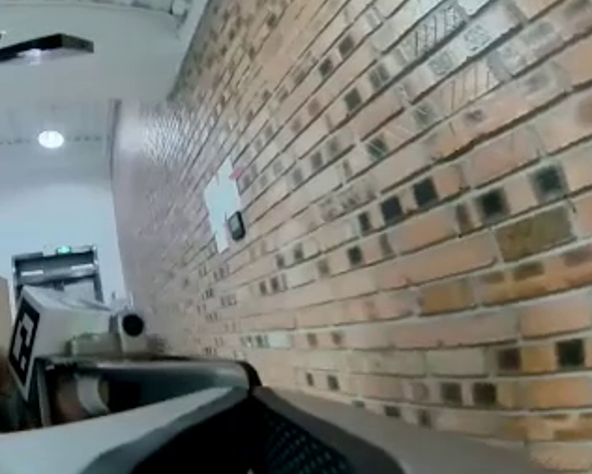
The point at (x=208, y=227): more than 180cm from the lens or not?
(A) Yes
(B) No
(B) No

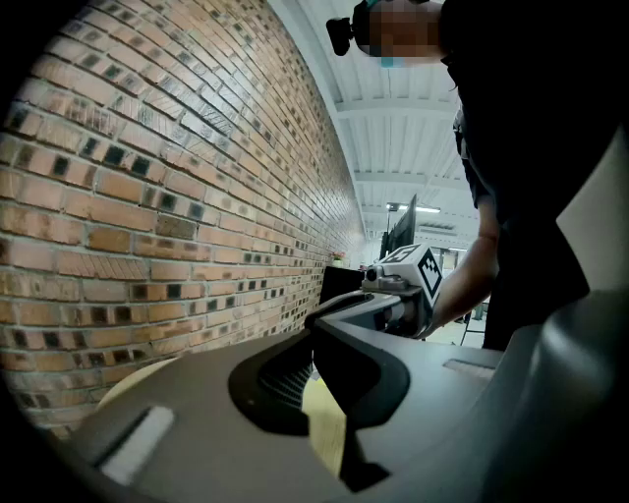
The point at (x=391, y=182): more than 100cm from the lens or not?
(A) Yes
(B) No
(A) Yes

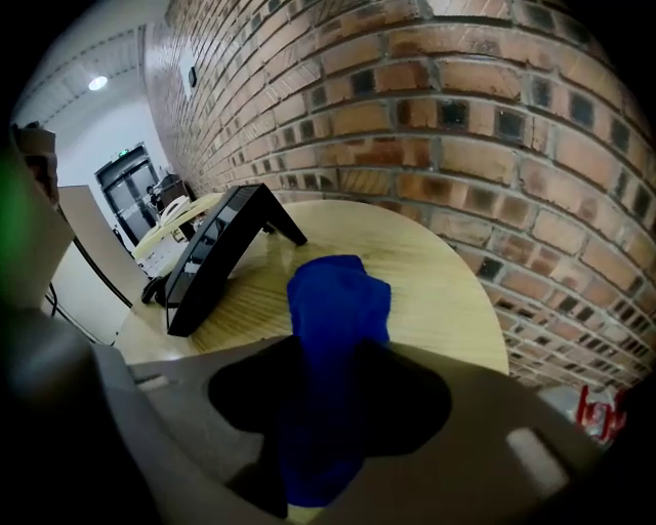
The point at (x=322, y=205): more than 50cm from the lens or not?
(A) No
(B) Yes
(A) No

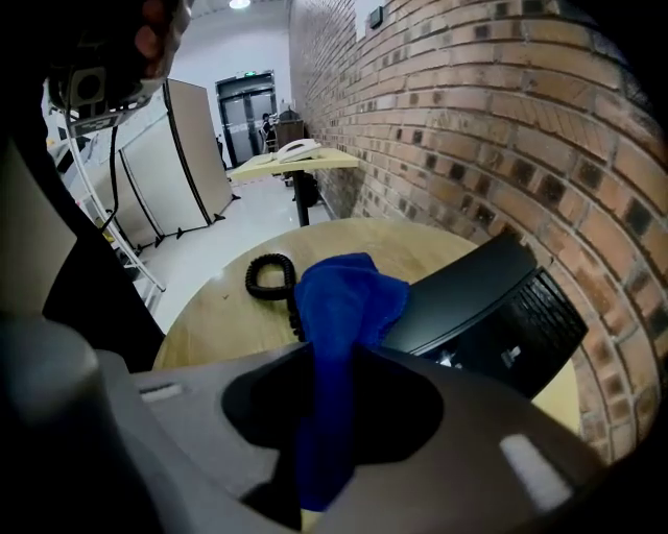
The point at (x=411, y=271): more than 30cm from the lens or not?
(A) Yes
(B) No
(B) No

